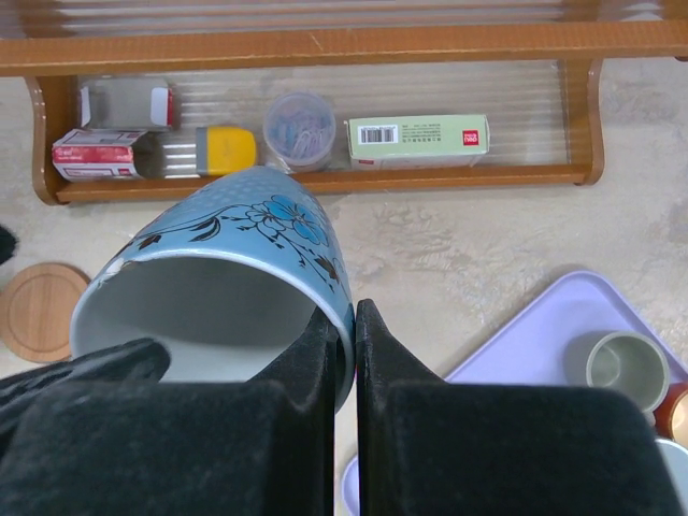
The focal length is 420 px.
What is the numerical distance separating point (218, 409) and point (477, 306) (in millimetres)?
377

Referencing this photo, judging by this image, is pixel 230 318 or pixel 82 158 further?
pixel 82 158

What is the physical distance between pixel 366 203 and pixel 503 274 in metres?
0.144

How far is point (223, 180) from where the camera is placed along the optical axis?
155 millimetres

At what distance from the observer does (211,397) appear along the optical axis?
3.4cm

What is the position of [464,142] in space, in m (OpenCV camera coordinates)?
(0.092, -0.098, 0.340)

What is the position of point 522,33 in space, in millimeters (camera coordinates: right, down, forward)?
(101, -135, 245)

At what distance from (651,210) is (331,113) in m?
0.316

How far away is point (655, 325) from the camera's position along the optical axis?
38.8 centimetres

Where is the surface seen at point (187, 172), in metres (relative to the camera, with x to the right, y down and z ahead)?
(-0.153, -0.085, 0.393)

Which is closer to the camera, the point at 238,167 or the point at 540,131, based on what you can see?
the point at 238,167

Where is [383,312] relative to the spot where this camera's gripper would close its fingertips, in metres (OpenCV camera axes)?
(0.030, 0.029, 0.237)

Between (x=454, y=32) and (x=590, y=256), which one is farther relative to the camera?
(x=590, y=256)

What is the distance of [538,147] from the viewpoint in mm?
402

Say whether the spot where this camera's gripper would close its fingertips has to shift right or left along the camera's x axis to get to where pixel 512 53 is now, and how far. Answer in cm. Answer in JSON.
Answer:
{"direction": "right", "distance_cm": 9.6}

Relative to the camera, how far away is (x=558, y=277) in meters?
0.391

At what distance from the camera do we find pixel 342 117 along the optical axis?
0.402m

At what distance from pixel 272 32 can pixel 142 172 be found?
20.0 centimetres

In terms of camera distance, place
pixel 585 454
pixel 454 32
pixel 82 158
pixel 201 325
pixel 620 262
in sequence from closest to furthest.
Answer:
pixel 585 454 → pixel 201 325 → pixel 454 32 → pixel 82 158 → pixel 620 262

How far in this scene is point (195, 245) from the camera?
0.342 feet

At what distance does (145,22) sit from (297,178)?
21.9 cm

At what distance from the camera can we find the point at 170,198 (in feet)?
1.287

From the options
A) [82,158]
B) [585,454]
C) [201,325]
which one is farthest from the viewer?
[82,158]

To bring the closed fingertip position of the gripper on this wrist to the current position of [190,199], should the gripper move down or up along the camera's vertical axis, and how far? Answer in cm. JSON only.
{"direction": "up", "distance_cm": 3.7}

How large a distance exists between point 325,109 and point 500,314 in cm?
23.9

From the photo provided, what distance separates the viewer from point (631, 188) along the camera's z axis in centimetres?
40.0

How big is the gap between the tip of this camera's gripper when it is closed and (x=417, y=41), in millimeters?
176
